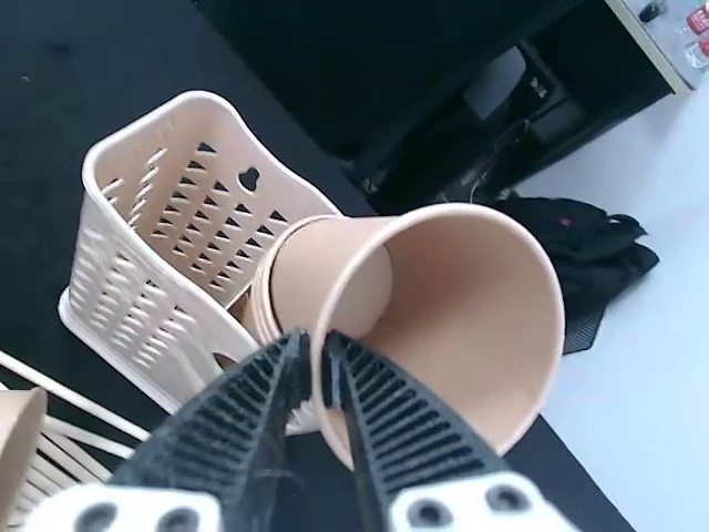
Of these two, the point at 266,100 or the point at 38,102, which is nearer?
the point at 38,102

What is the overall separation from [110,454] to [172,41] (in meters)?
0.299

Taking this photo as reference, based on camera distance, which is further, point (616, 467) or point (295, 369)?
point (616, 467)

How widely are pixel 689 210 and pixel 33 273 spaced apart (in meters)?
0.936

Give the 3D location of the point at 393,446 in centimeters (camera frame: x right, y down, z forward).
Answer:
(0.8, 3.3, 9.0)

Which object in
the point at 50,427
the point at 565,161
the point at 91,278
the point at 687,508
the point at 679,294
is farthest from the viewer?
the point at 565,161

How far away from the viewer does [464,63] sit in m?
0.518

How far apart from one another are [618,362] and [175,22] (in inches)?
28.88

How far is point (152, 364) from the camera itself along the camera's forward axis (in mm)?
266

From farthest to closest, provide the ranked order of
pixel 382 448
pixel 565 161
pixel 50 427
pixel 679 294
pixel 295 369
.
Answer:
pixel 565 161 > pixel 679 294 > pixel 50 427 > pixel 295 369 > pixel 382 448

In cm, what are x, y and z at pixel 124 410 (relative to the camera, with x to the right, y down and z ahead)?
(-12.8, 8.7, 29.0)

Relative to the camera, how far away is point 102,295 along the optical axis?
236 mm

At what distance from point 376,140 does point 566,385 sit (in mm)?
499

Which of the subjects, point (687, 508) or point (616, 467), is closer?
point (687, 508)

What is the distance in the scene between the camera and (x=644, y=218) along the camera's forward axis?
35.88 inches

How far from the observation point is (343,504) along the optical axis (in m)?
0.340

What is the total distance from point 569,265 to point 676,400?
30.1 cm

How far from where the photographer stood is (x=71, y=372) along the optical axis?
281 mm

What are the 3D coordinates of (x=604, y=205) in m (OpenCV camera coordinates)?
(0.513, -0.107, 1.014)

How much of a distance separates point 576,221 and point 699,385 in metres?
0.377

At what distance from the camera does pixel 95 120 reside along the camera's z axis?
0.336 metres

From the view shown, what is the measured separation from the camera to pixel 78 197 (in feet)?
1.022

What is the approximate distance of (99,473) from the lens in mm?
274
